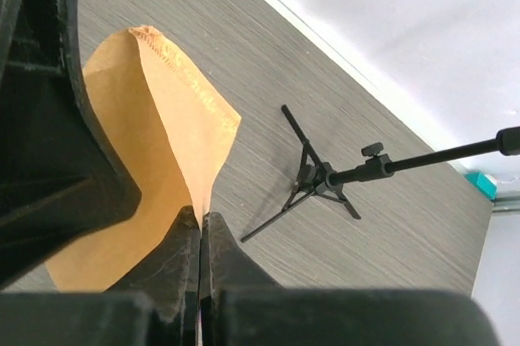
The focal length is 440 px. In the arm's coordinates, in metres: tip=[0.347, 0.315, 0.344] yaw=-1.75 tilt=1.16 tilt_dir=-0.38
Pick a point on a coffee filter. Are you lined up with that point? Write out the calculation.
Coffee filter: at (162, 121)
Where the gripper would land if lowered vertically: (67, 255)
Error right in the image ≈ -0.018 m, ignoring height (the point only appears right of the landing spot because of the viewpoint)
Error up in the image ≈ 0.029 m
Image right, in the arm's axes = (cos(yaw), sin(yaw)) = (cos(-1.75), sin(-1.75)) = (-0.178, -0.984)
Image up, in the arm's axes = (-sin(yaw), cos(yaw)) = (0.984, -0.178)
Move = error right * image right + error up * image up = -0.018 * (-0.178, -0.984) + 0.029 * (0.984, -0.178) = (0.032, 0.013) m
Goal = tip + move = (0.347, 0.315) + (0.032, 0.013) = (0.379, 0.328) m
Distance to move = sqrt(0.032^2 + 0.013^2) = 0.035 m
Lined up (within 0.02 m)? 0.035 >= 0.02, so no
